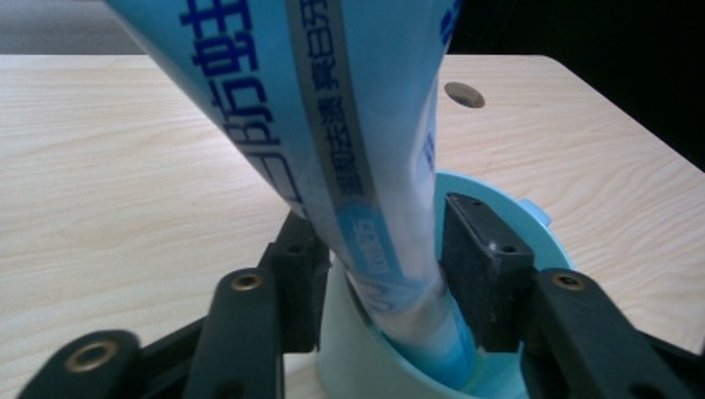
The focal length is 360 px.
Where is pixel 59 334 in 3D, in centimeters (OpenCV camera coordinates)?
(-13.5, 6.2, 16.4)

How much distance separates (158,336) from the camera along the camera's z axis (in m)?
0.174

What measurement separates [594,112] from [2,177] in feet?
1.920

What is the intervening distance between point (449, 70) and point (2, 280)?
1.429 feet

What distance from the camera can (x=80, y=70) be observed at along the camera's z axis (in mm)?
277

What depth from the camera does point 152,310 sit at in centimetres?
18.1

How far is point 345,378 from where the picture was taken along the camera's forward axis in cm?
13.7

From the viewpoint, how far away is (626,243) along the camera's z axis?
1.012ft

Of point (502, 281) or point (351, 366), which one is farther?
point (351, 366)

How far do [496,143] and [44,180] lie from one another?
0.360 m

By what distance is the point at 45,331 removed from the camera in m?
0.163

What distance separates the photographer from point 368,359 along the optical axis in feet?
0.297

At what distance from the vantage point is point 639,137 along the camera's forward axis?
17.82 inches

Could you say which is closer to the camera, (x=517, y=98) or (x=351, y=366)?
(x=351, y=366)

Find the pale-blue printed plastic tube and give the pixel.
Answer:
(333, 142)

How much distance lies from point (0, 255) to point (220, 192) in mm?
111

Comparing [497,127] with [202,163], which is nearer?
[202,163]

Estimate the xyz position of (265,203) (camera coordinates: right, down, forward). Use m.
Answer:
(-0.058, 0.003, 0.241)
